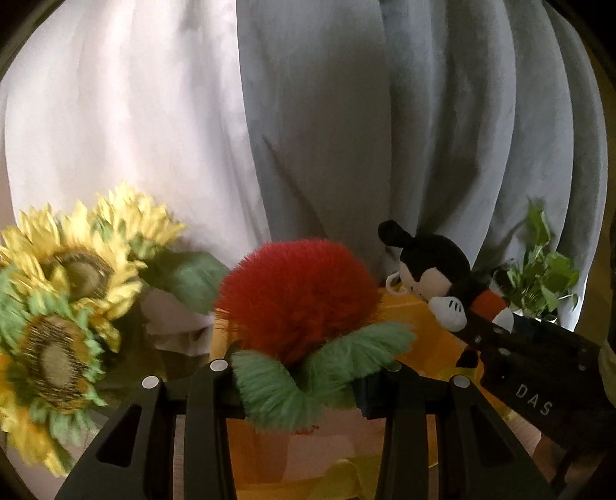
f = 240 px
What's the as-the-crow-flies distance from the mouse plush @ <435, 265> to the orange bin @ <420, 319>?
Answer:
6.1 inches
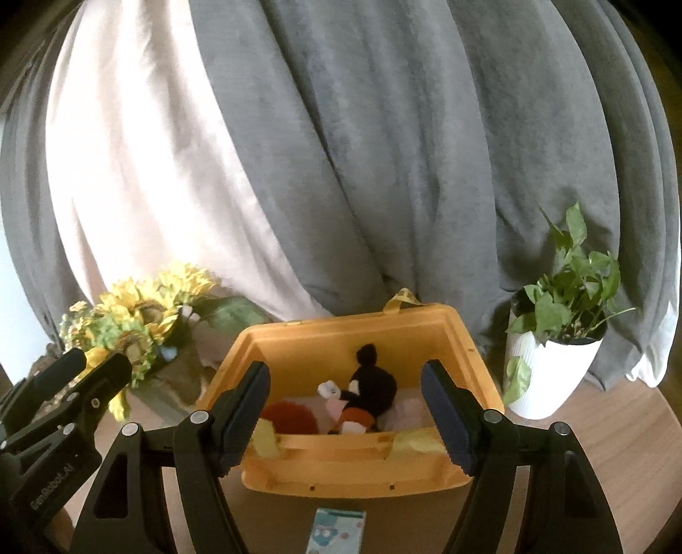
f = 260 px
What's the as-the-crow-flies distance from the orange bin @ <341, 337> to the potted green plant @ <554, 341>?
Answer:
10.1 inches
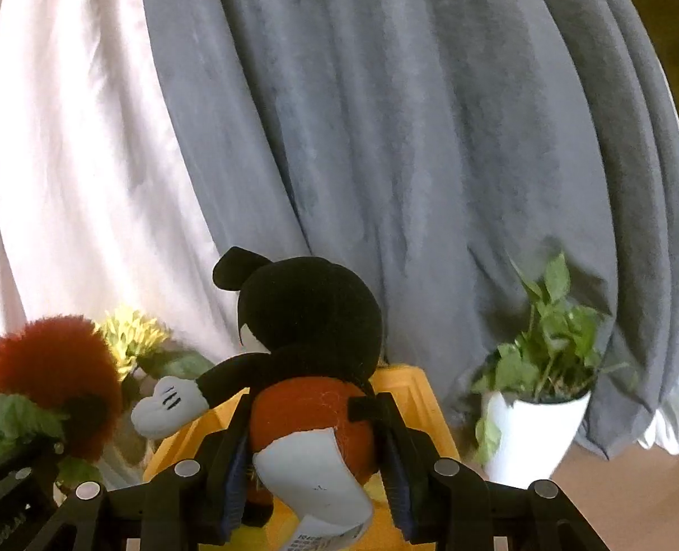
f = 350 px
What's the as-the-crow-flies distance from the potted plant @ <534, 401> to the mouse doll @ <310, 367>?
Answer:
11.2 inches
